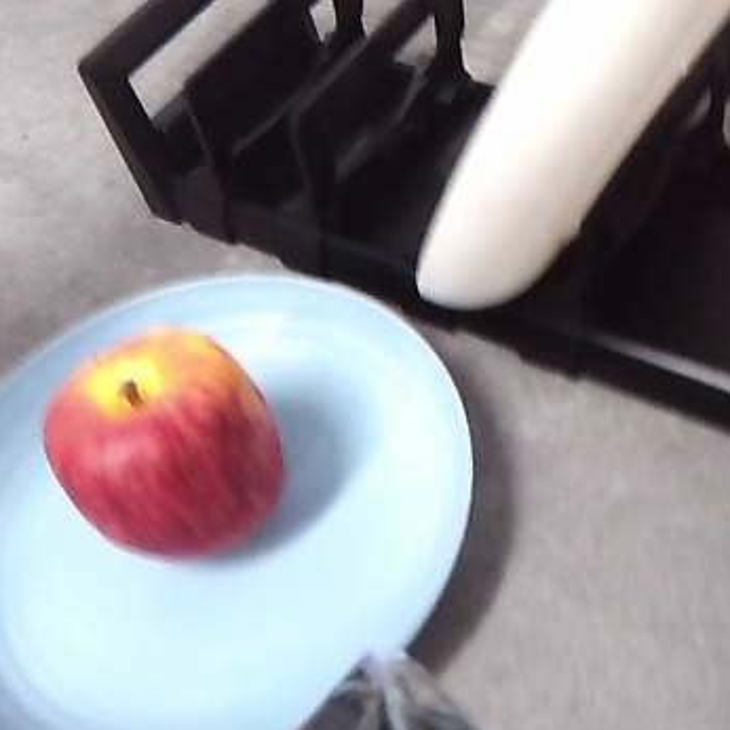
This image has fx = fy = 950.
Input: Would you say the apple is narrower than 4 inches? Reply YES or NO.
Output: YES
Input: If the apple were slid to the blue plate @ <102, 663>, which way would it move in the image, down or up?
Output: Down
Input: To be centred horizontally in the shot, must the apple move to the right or to the left?
Output: Right
